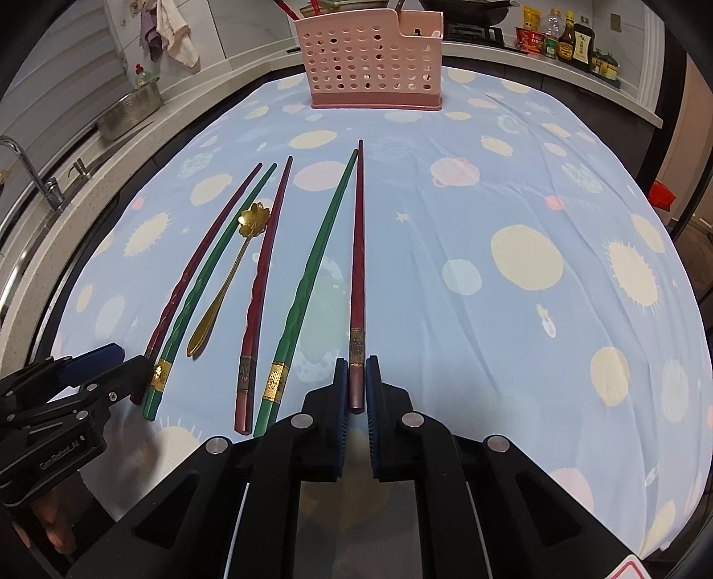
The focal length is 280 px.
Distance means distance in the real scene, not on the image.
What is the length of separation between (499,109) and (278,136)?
30.4 centimetres

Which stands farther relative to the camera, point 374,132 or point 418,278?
point 374,132

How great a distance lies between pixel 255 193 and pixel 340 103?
212mm

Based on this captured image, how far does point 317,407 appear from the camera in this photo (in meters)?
0.084

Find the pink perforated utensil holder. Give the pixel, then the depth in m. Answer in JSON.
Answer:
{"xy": [374, 62], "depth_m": 0.244}

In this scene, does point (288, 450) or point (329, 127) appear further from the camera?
point (329, 127)

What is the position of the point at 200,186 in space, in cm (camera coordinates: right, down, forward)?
(-16.8, -12.1, 24.3)

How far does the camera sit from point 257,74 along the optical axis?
52.8 centimetres

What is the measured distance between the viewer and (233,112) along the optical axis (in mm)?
397

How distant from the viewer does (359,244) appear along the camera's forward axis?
166mm

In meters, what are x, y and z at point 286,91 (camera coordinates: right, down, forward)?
(-0.137, -0.397, 0.403)

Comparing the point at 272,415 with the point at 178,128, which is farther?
the point at 178,128

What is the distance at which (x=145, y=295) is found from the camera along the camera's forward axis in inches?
6.76

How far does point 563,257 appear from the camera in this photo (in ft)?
0.472

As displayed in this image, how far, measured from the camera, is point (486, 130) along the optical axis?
9.46 inches

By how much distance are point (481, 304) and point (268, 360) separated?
0.373 ft

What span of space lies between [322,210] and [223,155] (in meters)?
0.197

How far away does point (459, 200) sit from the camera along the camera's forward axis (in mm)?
179
